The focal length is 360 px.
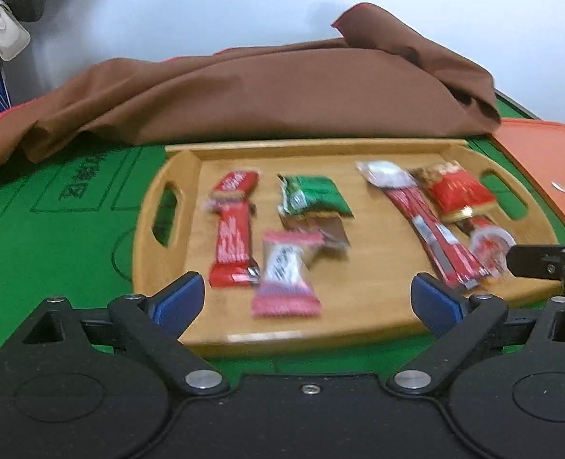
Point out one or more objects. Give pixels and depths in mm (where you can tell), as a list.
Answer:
- red Biscoff pack [236, 183]: 337 mm
- pink candy [286, 276]: 239 mm
- green table [26, 252]: 291 mm
- wooden tray [360, 319]
- long red bar [232, 247]: 273 mm
- brown cloth [265, 90]: 445 mm

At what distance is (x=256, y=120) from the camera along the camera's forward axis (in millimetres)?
436

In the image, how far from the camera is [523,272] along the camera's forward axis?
0.16 meters

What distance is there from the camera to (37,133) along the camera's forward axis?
370mm

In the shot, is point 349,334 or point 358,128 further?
point 358,128

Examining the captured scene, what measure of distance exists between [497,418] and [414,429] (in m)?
0.01

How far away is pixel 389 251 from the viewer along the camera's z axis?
290 millimetres

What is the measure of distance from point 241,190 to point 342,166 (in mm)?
128

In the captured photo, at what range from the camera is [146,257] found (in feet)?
0.80

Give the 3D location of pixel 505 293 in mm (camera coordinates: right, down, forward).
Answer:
(163, 52, 224)

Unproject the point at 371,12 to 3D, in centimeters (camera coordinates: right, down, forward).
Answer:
(17.5, -43.4, 60.3)

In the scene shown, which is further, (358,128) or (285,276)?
(358,128)

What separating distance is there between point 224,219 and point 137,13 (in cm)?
82.3

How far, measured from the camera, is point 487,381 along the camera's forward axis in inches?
2.18

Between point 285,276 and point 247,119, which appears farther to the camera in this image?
point 247,119

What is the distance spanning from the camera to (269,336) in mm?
208

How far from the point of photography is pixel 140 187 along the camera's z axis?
380 mm

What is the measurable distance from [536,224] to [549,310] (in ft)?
0.86
